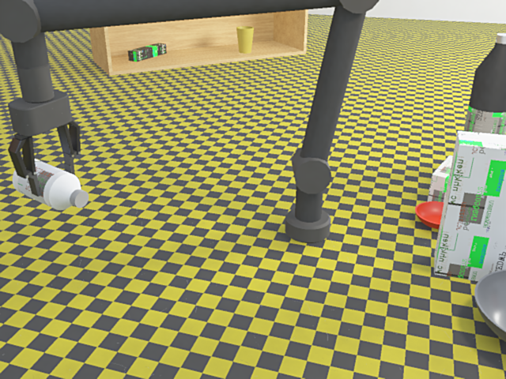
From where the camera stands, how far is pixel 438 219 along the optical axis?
3.338 feet

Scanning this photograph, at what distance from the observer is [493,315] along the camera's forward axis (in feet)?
2.473

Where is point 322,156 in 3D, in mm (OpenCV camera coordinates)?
(117, -55, 886)

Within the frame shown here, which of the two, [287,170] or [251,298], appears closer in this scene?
[251,298]

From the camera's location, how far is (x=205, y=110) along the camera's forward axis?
64.48 inches

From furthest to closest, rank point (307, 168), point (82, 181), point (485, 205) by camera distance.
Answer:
point (82, 181) → point (307, 168) → point (485, 205)

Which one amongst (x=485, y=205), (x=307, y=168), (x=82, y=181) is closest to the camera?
(x=485, y=205)

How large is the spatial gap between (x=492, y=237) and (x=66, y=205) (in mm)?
699

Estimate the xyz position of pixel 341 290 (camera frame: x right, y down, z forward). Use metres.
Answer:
(0.138, 0.159, 0.820)

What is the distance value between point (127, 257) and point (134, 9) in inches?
15.93

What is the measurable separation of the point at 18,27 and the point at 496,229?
76.7cm

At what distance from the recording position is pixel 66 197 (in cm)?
89.4

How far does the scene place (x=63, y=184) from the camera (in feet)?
2.937

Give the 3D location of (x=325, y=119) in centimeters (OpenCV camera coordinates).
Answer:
(11.8, -11.4, 85.5)

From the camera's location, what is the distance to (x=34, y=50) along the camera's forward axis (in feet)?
2.581

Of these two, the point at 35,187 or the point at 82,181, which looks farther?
the point at 82,181

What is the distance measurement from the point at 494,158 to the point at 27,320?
0.710m

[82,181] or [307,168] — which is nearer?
[307,168]

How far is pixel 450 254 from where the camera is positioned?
2.745 feet

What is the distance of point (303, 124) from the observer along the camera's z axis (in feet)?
4.994

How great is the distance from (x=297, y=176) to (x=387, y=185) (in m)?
0.351

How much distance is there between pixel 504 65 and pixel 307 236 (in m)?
0.571

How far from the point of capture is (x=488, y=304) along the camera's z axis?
0.763 m
